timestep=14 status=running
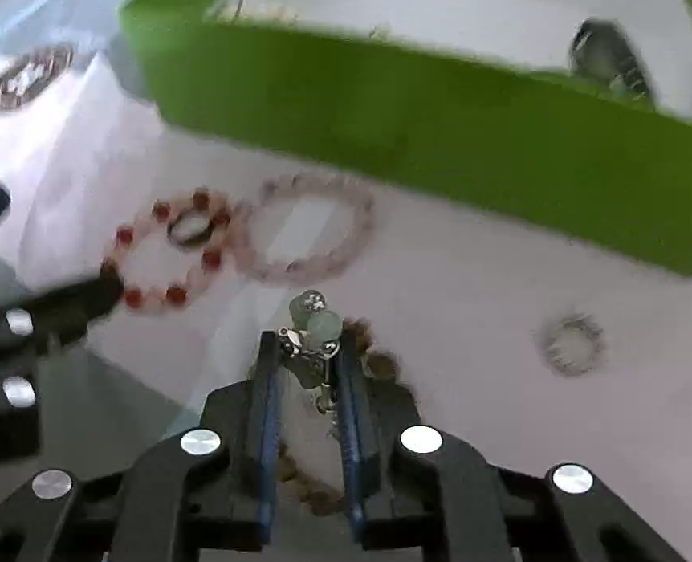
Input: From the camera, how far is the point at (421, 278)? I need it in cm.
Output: 18.4cm
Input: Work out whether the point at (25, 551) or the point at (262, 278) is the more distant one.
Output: the point at (262, 278)
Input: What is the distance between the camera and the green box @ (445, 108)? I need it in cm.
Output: 15.9cm
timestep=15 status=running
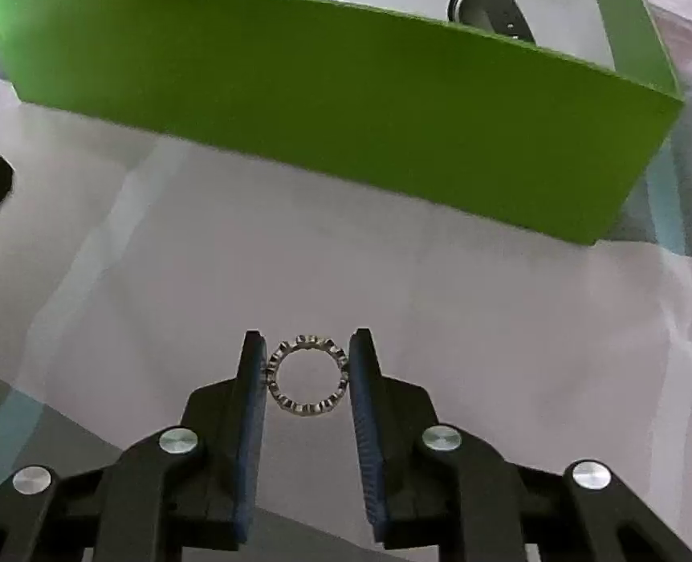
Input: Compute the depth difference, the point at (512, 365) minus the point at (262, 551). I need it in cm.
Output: 3.1cm
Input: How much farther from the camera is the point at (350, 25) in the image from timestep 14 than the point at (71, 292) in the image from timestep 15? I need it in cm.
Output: 12.4cm
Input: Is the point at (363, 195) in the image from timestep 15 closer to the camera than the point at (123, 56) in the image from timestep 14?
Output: yep
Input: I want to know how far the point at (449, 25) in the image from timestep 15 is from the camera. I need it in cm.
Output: 11.5cm
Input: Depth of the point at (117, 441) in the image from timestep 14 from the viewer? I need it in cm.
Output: 15.5cm
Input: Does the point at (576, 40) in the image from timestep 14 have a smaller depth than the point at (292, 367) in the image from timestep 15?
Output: nope
